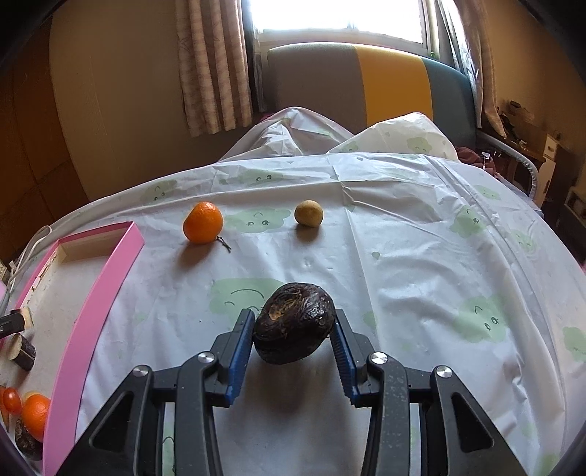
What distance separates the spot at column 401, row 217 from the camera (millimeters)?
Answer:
Around 209 mm.
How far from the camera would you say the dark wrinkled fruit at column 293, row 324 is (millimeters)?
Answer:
Around 97 mm.
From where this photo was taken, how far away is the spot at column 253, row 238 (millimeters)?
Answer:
Around 206 mm.
